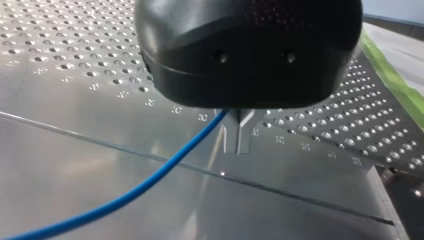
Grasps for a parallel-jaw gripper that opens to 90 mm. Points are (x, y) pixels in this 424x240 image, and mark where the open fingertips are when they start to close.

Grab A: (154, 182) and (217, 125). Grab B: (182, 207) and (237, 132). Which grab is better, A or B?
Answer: A

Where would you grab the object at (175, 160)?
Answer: [[103, 190], [222, 137]]

